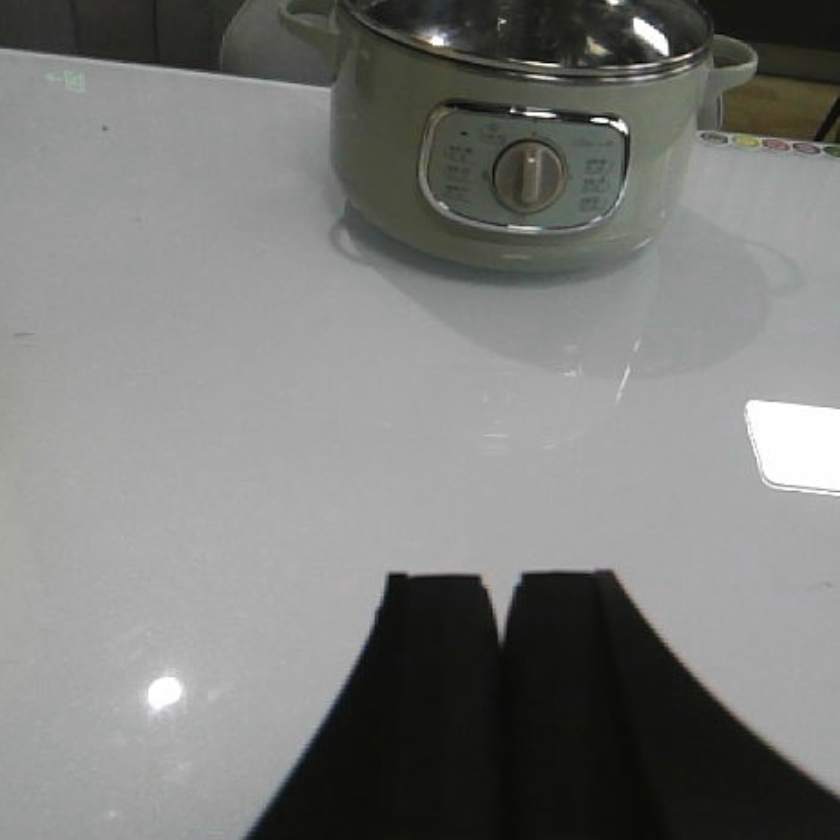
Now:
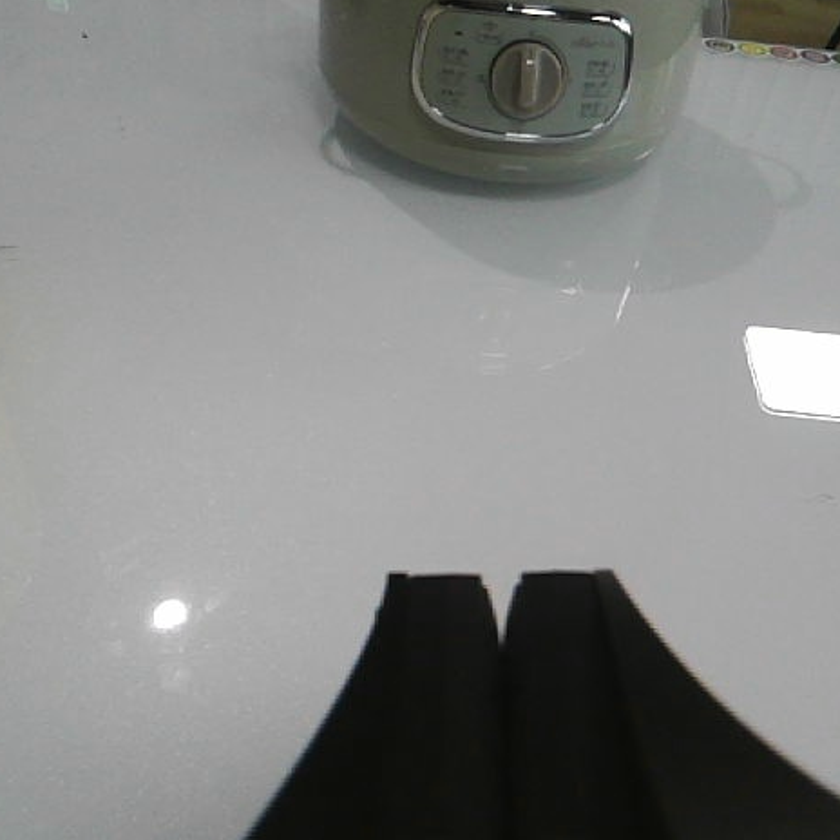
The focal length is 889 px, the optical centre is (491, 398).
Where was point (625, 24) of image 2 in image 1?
[622, 125]
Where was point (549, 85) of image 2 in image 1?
[550, 182]
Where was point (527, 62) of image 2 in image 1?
[529, 160]
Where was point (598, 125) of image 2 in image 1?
[597, 218]
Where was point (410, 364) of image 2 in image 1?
[414, 449]
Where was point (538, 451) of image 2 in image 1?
[540, 537]
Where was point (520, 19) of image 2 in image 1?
[522, 120]
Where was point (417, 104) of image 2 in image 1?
[424, 198]
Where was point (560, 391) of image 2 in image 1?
[562, 476]
